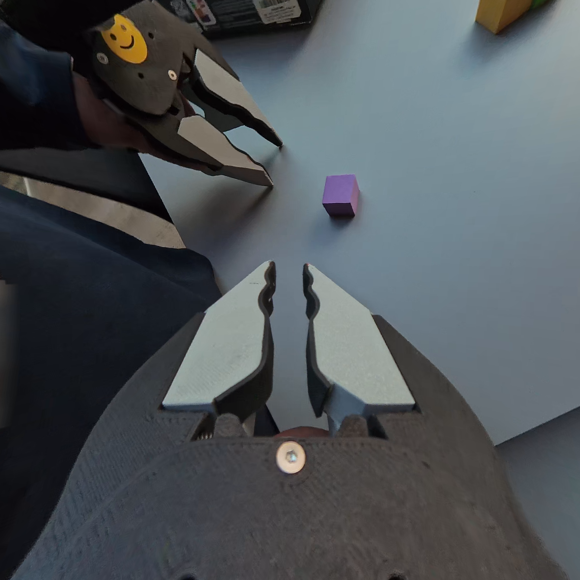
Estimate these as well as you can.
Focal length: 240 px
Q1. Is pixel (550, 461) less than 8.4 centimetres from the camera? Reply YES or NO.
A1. NO

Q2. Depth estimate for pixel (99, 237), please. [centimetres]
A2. 22.2

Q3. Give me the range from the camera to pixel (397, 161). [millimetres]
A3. 215

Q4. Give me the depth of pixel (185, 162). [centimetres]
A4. 21.1

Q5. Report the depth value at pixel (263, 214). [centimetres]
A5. 26.3

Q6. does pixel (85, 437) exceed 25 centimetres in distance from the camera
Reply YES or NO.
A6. NO

